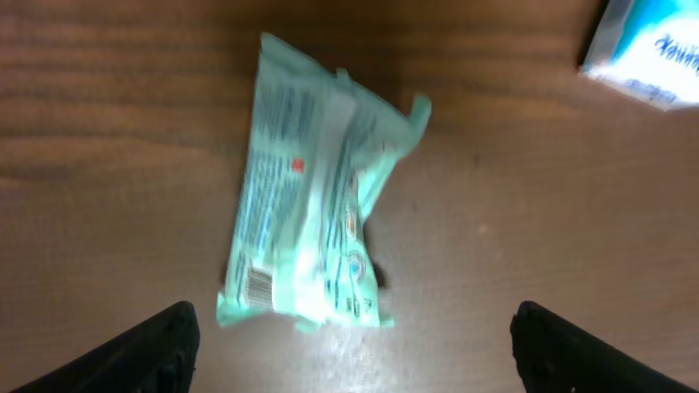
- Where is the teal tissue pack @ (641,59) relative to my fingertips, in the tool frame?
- right 119 mm / up 60 mm / forward 83 mm
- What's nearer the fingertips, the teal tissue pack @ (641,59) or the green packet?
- the green packet
